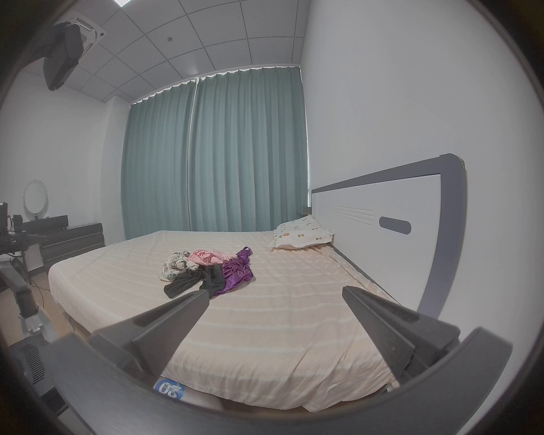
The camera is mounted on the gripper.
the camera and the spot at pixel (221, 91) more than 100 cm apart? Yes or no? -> yes
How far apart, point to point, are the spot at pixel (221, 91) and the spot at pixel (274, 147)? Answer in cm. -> 129.3 cm
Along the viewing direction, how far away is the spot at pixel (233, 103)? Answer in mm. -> 1795 mm
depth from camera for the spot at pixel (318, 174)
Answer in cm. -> 136.5 cm
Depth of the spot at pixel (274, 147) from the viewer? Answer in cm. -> 187.4 cm
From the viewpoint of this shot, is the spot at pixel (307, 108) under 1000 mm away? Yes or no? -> no
